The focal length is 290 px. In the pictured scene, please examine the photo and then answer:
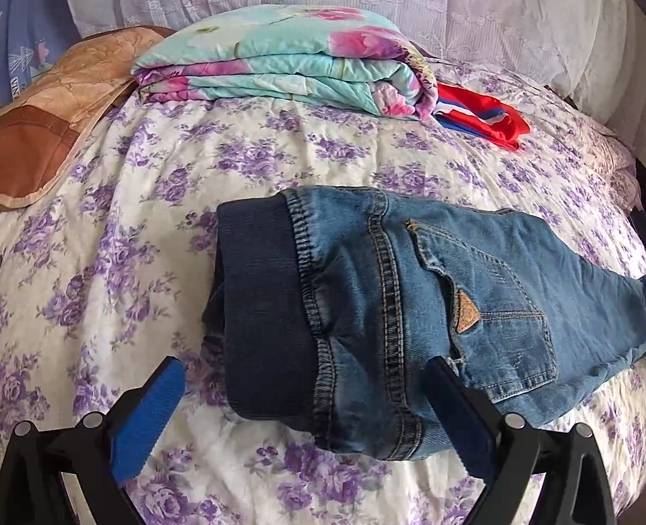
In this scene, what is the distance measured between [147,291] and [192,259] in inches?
1.49

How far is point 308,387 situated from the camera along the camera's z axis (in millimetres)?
110

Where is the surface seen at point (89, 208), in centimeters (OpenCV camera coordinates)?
(-20.3, -5.1, 19.1)

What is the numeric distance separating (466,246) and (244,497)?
0.200 m

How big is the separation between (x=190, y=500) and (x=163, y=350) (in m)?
0.084

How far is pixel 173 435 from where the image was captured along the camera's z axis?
0.112 metres

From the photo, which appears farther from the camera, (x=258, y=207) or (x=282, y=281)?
(x=258, y=207)

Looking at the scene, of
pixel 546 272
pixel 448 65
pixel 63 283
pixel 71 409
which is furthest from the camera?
pixel 448 65

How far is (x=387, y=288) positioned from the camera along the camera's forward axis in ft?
0.444

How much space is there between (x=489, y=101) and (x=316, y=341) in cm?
59.7

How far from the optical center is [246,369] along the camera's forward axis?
11.5 centimetres

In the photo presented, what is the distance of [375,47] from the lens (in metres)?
0.293

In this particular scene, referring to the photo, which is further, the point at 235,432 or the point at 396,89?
the point at 396,89

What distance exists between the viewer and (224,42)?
29.3 centimetres

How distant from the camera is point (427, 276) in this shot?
149 mm

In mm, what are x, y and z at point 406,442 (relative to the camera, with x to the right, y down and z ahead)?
(33, 68, 92)

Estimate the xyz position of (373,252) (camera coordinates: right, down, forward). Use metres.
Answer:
(0.026, -0.005, 0.147)

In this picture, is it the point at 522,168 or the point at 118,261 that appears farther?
the point at 522,168

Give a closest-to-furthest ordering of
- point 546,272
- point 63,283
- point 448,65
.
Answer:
point 63,283
point 546,272
point 448,65

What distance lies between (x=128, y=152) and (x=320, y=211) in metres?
0.218

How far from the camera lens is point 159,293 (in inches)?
6.30

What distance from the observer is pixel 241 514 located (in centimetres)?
9.3

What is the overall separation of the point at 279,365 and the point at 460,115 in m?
0.482
